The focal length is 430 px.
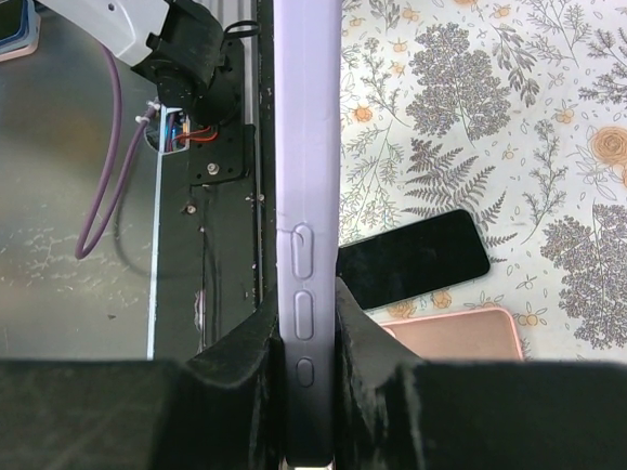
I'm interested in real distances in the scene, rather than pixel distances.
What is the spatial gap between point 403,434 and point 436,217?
40.1 centimetres

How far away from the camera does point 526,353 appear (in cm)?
37.5

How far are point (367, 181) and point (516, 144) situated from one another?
15.4 centimetres

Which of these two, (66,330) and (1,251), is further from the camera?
(1,251)

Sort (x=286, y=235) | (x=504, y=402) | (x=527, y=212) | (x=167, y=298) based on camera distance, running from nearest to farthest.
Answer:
(x=504, y=402) < (x=286, y=235) < (x=527, y=212) < (x=167, y=298)

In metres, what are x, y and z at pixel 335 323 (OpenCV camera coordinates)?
(0.005, 0.020, 0.095)

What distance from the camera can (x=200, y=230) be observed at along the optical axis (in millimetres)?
488

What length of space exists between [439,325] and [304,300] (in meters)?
0.337

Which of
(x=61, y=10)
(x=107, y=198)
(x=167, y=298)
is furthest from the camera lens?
(x=107, y=198)

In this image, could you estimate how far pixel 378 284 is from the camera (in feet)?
1.367

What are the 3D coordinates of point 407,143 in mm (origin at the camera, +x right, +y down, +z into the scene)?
(101, -99, 456)

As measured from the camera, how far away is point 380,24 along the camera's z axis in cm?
50.7

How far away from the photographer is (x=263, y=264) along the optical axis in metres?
0.464

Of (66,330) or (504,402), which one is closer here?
(504,402)

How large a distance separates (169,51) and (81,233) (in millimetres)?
276

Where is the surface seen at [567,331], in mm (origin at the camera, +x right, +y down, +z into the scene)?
(224, 85, 371)

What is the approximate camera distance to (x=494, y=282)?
1.304ft

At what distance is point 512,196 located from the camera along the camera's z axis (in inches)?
16.29

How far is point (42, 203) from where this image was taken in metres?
0.564

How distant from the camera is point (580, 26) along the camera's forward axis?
0.442 metres

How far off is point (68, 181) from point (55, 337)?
20.5cm

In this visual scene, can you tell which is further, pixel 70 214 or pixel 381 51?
pixel 70 214
